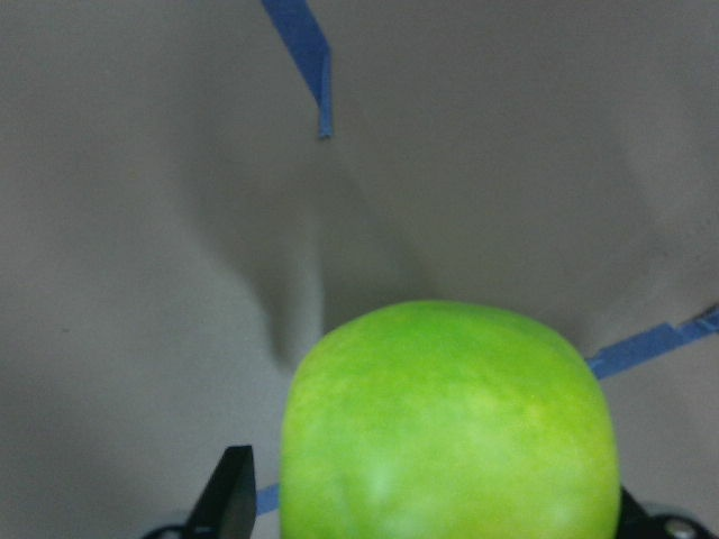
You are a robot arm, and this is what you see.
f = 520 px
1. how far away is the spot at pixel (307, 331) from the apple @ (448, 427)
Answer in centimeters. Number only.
5.6
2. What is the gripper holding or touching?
A green apple.
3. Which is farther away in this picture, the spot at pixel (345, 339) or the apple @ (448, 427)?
spot at pixel (345, 339)
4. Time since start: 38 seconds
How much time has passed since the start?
38 seconds have passed since the start.
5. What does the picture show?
A bright green apple is seen close up between dark gripper fingers, above a grey surface with strips of blue tape.
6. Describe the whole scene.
A shiny green apple fills the lower middle of the view, with parts of a black gripper on either side of it. Behind it is a plain grey surface with strips of blue tape and soft shadows.
